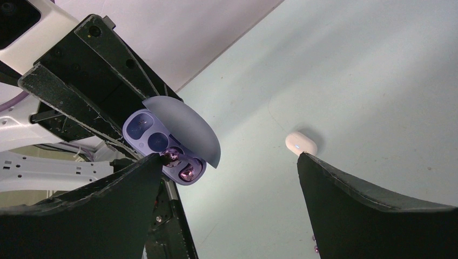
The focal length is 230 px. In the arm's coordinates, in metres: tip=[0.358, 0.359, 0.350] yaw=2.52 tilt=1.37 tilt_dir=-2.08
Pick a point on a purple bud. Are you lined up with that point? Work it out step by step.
Purple bud: pixel (174, 156)
Going straight down, the gripper lands at: (320, 212)
Error right in the picture ≈ -0.029 m
Error up in the picture ≈ -0.001 m
Picture right, in the arm's axes = (cos(yaw), sin(yaw)) = (cos(2.52), sin(2.52)) = (-0.813, 0.582)
Picture up, in the arm's axes = (-sin(yaw), cos(yaw)) = (-0.582, -0.813)
Move = error right × picture right + error up × picture up = -0.029 × (-0.813, 0.582) + (-0.001) × (-0.582, -0.813) = (0.024, -0.016) m
New position = tip + move = (0.358, 0.359) + (0.024, -0.016) = (0.382, 0.343) m
Distance to move = √(0.024² + (-0.016)²) = 0.029 m
Lined up (within 0.02 m)? 0.029 ≥ 0.02, so no
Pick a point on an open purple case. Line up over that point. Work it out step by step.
Open purple case: pixel (145, 129)
Going straight down, the gripper lands at: (320, 212)
Error right in the picture ≈ -0.043 m
Error up in the picture ≈ 0.016 m
Picture right, in the arm's axes = (cos(yaw), sin(yaw)) = (cos(2.52), sin(2.52)) = (-0.813, 0.582)
Picture up, in the arm's axes = (-sin(yaw), cos(yaw)) = (-0.582, -0.813)
Move = error right × picture right + error up × picture up = -0.043 × (-0.813, 0.582) + 0.016 × (-0.582, -0.813) = (0.026, -0.038) m
New position = tip + move = (0.358, 0.359) + (0.026, -0.038) = (0.384, 0.321) m
Distance to move = √(0.026² + (-0.038)²) = 0.046 m
Lined up to begin with (within 0.02 m)? 0.046 ≥ 0.02, so no
